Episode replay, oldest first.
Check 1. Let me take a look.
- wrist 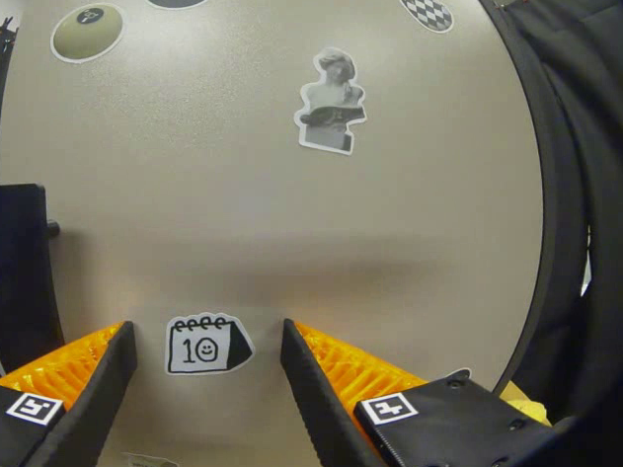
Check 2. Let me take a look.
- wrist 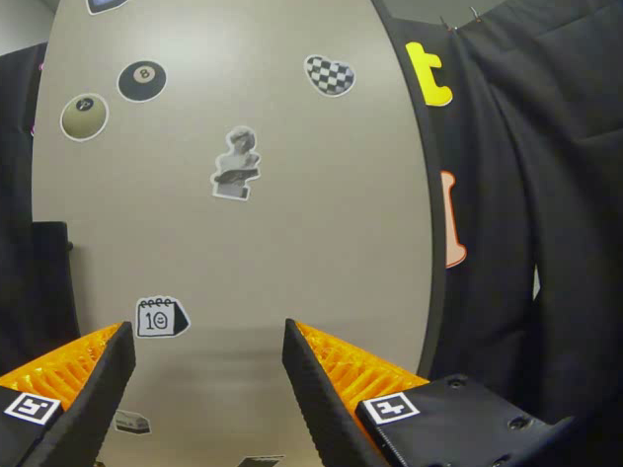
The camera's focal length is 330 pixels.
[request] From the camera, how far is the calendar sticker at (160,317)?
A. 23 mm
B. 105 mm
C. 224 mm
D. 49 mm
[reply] C. 224 mm
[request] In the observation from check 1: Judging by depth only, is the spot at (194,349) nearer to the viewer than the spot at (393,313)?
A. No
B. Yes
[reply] B. Yes
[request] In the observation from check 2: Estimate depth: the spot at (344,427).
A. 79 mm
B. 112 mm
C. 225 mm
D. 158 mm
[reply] A. 79 mm
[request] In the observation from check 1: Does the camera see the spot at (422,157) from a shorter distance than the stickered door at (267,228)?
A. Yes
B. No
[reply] B. No
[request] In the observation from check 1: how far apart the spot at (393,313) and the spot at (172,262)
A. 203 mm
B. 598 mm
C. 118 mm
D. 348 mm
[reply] C. 118 mm
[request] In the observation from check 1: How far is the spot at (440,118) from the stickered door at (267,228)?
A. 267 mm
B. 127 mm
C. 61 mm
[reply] B. 127 mm
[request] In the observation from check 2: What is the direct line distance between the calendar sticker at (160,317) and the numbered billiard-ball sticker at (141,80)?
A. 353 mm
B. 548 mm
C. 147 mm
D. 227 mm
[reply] D. 227 mm
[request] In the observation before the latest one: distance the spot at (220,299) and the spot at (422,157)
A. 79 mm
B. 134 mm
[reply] B. 134 mm
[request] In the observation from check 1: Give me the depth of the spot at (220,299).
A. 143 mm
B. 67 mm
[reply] A. 143 mm
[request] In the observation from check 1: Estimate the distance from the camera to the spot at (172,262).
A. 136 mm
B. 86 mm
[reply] A. 136 mm
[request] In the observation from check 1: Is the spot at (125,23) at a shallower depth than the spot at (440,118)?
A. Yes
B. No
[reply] A. Yes
